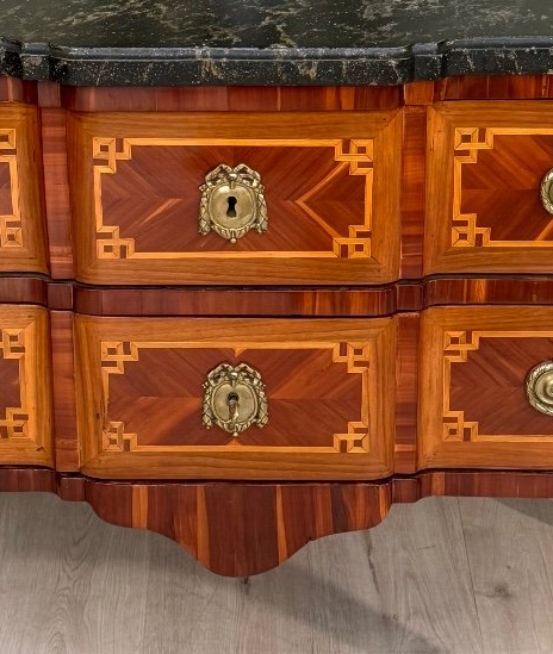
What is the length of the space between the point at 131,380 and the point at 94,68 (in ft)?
1.33

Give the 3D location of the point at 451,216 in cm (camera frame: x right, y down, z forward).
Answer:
(20, -13, 207)

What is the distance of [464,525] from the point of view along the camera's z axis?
2.96 meters

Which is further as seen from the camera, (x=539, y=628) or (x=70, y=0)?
(x=539, y=628)

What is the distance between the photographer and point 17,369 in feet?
7.11

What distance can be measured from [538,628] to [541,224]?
34.7 inches

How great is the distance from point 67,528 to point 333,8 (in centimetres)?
119

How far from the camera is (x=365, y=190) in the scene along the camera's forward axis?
2.04 meters

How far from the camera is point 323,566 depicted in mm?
2870

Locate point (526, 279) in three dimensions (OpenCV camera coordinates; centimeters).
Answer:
(29, -6, 211)

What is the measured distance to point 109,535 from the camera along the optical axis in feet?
9.59

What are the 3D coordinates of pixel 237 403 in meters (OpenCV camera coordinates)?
(-0.05, 0.09, 2.17)

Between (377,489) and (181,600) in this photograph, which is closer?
(377,489)

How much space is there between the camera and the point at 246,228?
2.05 meters

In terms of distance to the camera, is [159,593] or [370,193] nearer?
[370,193]

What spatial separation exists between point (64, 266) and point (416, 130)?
0.44 meters

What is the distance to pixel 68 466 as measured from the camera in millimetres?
2232

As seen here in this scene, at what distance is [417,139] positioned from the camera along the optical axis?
2.02m

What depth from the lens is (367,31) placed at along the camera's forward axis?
1.99 m

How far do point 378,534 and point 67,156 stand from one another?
3.69ft

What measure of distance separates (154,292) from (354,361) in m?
0.25
